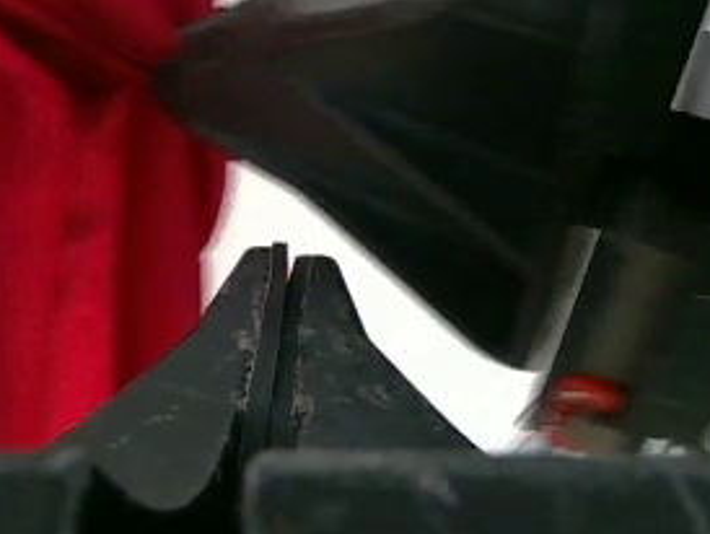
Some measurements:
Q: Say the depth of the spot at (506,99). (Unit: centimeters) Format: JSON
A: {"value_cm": 12.5}
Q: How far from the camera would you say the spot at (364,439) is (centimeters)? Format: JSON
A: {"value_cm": 8.0}
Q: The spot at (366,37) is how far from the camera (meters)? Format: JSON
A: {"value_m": 0.132}
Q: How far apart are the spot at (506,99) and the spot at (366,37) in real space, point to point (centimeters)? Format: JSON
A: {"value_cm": 2.1}
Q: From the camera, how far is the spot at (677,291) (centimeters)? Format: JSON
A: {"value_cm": 11.2}
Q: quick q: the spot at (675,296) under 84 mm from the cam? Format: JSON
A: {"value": false}
